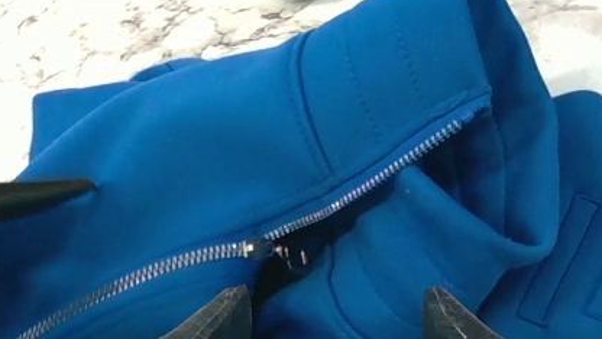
Prompt: Still short of the zipper after the jaws advance 10 centimetres straight ahead?
Response: No.

Prompt: How far to the left or right of where the gripper is pointing is the zipper?
Response: Left: 3.2 centimetres.

